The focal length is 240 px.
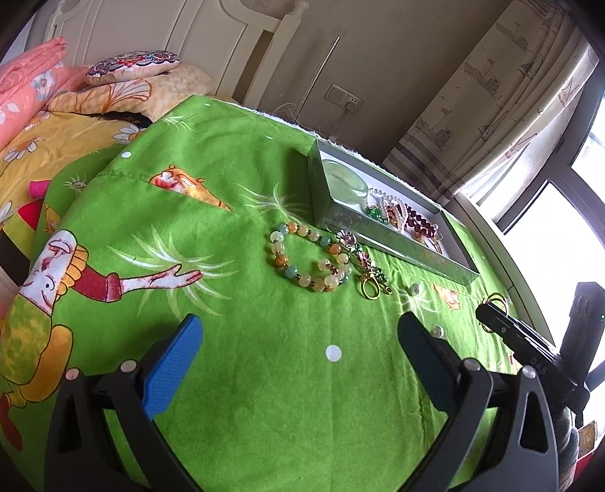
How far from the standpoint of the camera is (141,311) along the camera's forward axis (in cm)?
10.1

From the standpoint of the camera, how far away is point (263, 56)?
2.403ft

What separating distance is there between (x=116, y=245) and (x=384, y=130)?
48.14 inches

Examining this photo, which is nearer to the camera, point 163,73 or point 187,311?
point 187,311

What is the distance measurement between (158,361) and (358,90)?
1171mm

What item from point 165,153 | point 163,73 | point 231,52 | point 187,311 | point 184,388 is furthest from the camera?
point 231,52

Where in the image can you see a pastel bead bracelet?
[309, 258]

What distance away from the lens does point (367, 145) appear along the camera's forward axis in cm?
110.9

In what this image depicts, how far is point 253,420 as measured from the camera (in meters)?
0.09

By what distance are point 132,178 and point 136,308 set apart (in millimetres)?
114

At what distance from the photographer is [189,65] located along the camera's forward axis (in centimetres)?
67.6

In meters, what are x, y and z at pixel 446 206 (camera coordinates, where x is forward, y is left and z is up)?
(0.744, -0.526, 0.144)

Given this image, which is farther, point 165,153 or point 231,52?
point 231,52

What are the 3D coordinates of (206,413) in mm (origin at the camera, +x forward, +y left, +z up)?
(85, 46, -79)

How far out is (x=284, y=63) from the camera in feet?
2.61

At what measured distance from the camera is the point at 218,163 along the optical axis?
220mm

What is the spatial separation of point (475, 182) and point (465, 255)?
57.3cm

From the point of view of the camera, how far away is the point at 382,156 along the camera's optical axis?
1153mm
